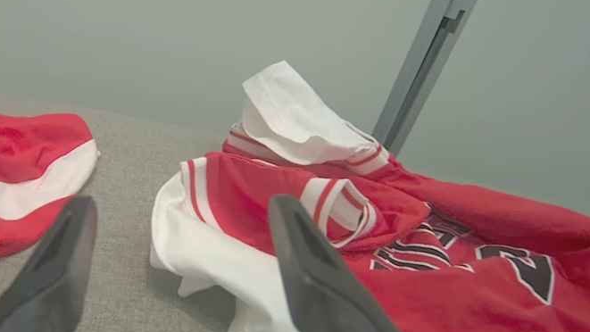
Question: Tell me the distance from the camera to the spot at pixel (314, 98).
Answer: Approximately 35.7 cm

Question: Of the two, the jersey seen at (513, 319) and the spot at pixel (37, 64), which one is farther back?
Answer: The spot at pixel (37, 64)

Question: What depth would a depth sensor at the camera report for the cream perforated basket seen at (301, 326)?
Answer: Not visible

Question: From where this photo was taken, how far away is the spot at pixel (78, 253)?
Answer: Approximately 8.1 cm

